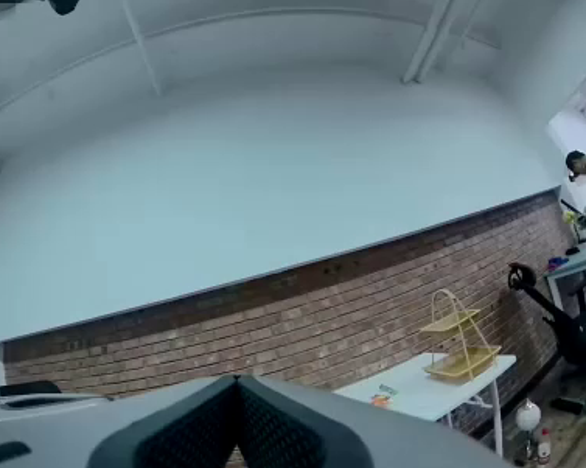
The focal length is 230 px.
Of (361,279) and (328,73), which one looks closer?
(361,279)

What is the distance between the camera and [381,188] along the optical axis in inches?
57.74

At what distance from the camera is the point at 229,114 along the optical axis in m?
1.569

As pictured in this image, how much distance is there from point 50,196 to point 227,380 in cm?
196.9

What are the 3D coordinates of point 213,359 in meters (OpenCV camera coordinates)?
(-0.387, 0.644, 1.047)

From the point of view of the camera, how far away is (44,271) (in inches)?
36.18

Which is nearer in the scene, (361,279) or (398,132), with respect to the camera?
(361,279)

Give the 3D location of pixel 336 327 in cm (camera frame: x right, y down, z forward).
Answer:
(24.5, 49.2, 121.9)

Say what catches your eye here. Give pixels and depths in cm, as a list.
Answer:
- table (431, 395): 70.2 cm

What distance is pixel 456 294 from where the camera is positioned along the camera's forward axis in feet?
4.644

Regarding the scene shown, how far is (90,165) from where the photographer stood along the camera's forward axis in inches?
49.55

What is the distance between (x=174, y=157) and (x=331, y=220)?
1.037m

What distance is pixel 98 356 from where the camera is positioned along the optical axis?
3.025 ft

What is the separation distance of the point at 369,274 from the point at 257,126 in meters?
1.185

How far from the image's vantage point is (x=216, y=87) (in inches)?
66.51

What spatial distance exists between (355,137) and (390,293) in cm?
104.3

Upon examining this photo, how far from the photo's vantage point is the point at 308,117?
5.402ft

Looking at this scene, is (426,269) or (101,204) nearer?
(101,204)
